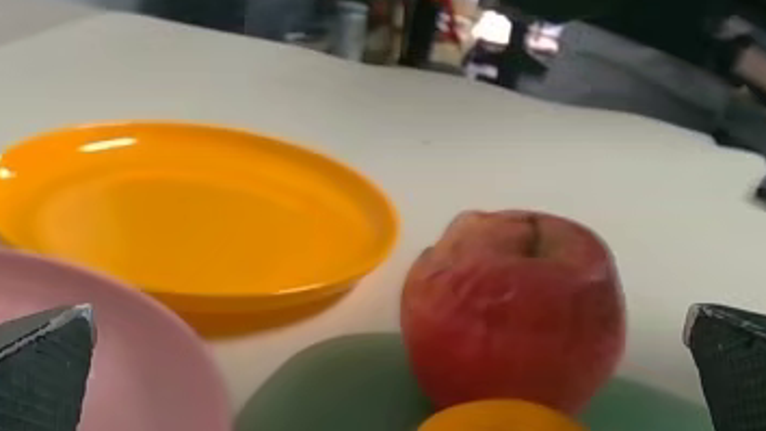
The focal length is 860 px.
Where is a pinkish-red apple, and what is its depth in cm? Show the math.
Position in the image: (511, 310)
Endpoints: (401, 305), (626, 316)
Span in pixels = √((626 - 401)² + (316 - 305)²) = 225 px
Physical span ≈ 7.5 cm
Depth = focal length × physical span / span in pixels = 860 × 7.5 / 225 = 28.7 cm
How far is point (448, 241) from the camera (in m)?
0.286
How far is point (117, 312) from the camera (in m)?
0.318
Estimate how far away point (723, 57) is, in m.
0.227
